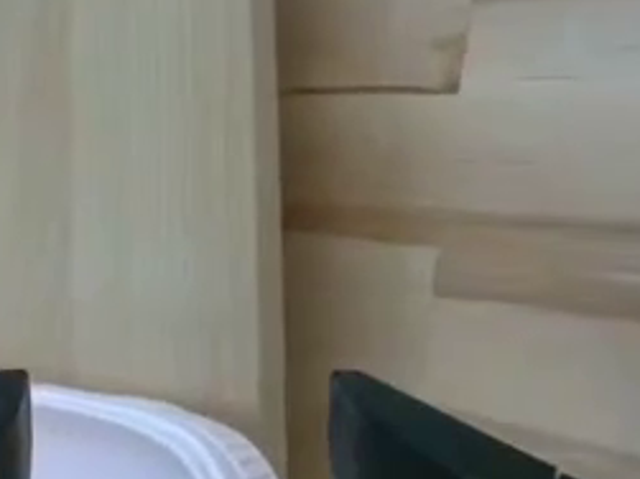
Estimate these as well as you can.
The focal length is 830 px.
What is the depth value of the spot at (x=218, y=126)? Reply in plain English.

The spot at (x=218, y=126) has a depth from the camera of 23.2 cm.

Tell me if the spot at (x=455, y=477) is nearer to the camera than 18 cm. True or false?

True.

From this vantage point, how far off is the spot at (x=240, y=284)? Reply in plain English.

From the viewpoint of this photo, the spot at (x=240, y=284) is 22.6 cm away.

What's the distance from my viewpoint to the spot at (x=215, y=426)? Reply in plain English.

The depth at the spot at (x=215, y=426) is 20.8 cm.

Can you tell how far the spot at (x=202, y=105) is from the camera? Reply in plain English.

The spot at (x=202, y=105) has a depth from the camera of 23.6 cm.

